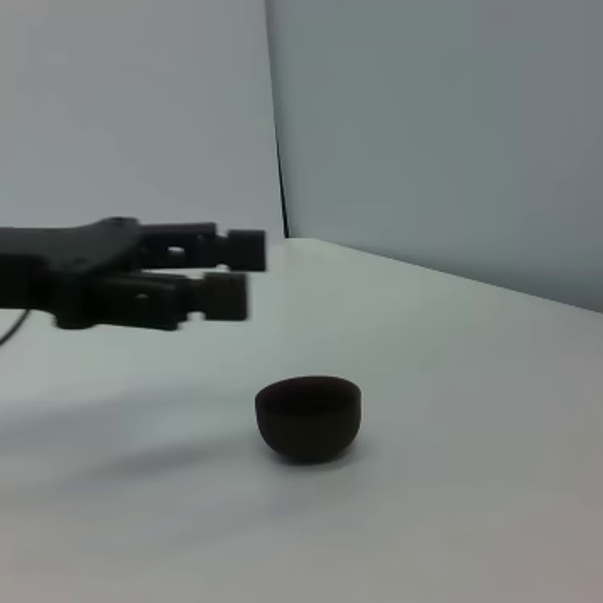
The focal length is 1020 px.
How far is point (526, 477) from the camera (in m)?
0.450
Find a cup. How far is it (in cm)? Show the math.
Position in the image: (309, 418)
Opposite edges: (257, 420), (360, 420)
Apparent span = 360 − 257 = 103 px
Physical span ≈ 4.8 cm
Distance = focal length × physical span ÷ apparent span = 1020 × 4.8 ÷ 103 = 47.5 cm
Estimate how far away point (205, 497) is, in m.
0.458
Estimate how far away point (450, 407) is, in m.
0.531
